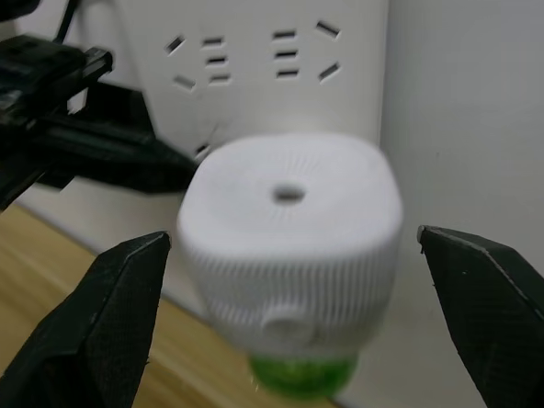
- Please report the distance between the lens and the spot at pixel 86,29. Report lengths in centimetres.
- 24.6 centimetres
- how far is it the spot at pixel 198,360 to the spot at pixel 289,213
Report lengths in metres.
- 0.285 metres
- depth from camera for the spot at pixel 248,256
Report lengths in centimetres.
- 8.4 centimetres
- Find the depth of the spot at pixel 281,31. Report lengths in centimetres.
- 12.0 centimetres
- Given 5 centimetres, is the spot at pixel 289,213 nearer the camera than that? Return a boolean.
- False
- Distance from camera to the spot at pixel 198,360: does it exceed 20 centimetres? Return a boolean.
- True
